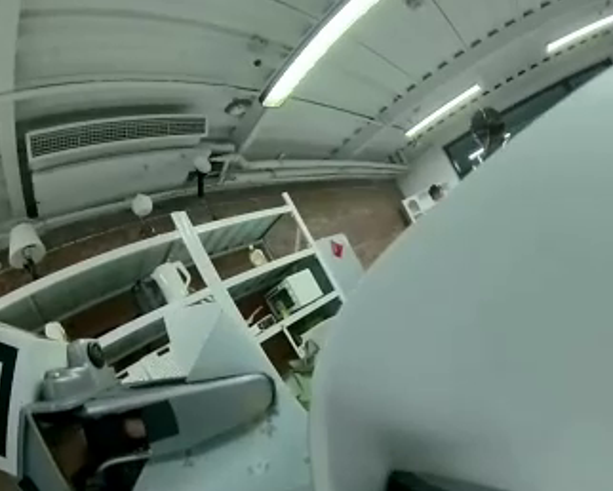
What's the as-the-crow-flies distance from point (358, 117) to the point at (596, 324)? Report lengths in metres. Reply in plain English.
Just about 4.15 meters.

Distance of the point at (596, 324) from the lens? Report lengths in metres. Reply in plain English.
The camera is 0.05 meters from the point at (596, 324).

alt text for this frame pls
Tilted fisheye view of a room with white shelves, ceiling tube lights and a large pale shape blocking the right side.

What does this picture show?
It shows a tilted indoor view of white shelving with a kettle and other items under a pale ceiling with bright tube lights.

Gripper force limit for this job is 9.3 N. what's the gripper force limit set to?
9.3 N

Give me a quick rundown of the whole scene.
Tilted wide-angle view of an indoor room with white shelving, a white kettle and a boxy white appliance. Long lit tube lights and a vent grille are on the pale ceiling, with some brownish wall below. A big smooth pale surface blocks much of the right side, and a grey device sits at lower left.

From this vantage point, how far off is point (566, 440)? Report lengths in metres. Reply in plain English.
That's 0.04 meters.

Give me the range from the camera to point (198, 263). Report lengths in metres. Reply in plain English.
Point (198, 263) sits about 1.91 meters away.

